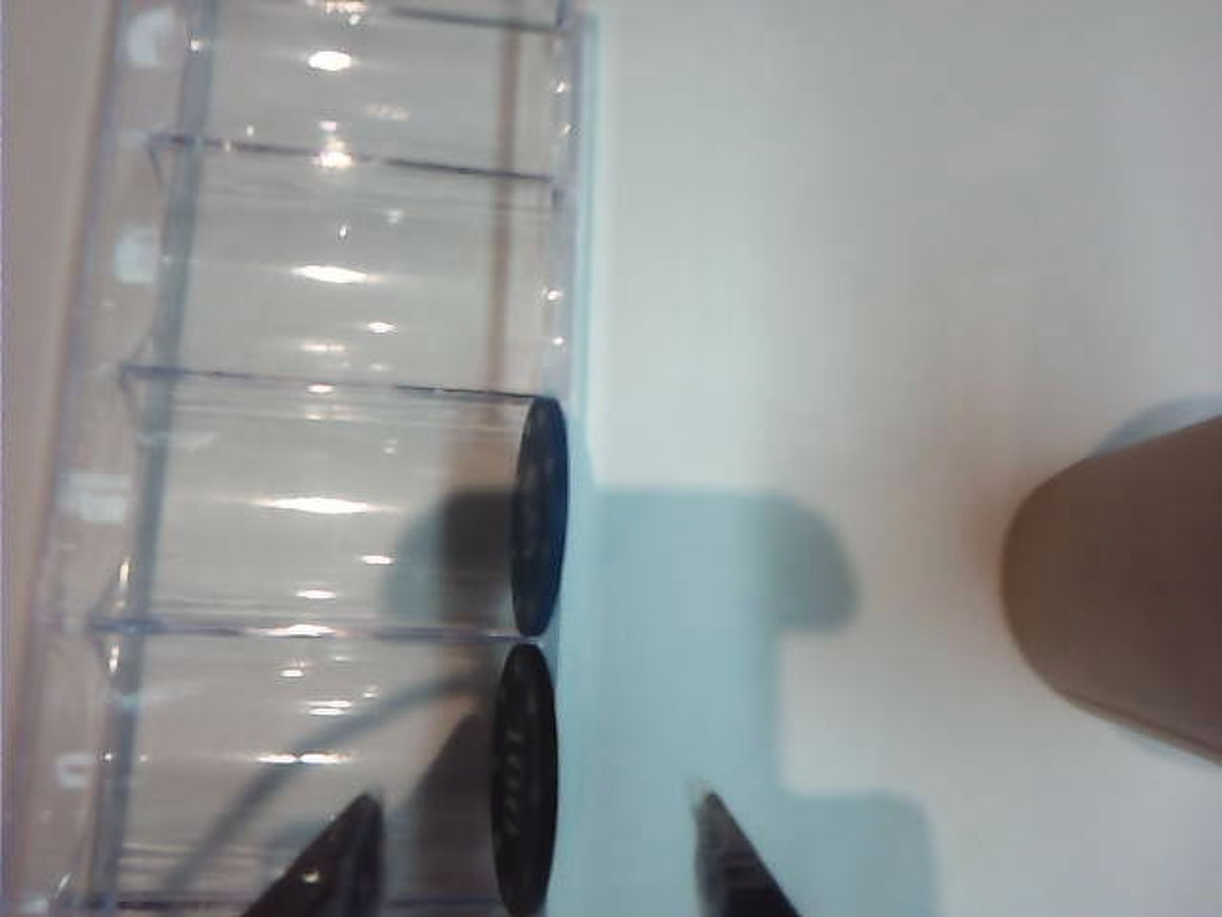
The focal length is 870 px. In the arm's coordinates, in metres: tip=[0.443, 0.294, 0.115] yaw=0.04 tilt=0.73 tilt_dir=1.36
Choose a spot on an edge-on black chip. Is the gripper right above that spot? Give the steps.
Edge-on black chip: at (522, 765)
Spot straight below the gripper: (517, 746)
Gap right in the image ~ 0.001 m
Gap up in the image ~ -0.003 m
Image right, in the arm's axes = (cos(yaw), sin(yaw)) = (cos(0.04), sin(0.04)) = (0.999, 0.040)
Image up, in the arm's axes = (-sin(yaw), cos(yaw)) = (-0.040, 0.999)
Move = gap right * image right + gap up * image up = 0.001 * (0.999, 0.040) + (-0.003) * (-0.040, 0.999) = (0.001, -0.003) m
Target = tip + move = (0.443, 0.294) + (0.001, -0.003) = (0.444, 0.291) m
Length of the move = sqrt(0.001**2 + (-0.003)**2) = 0.003 m
Lined up (within 0.02 m)? 0.003 < 0.02, so yes
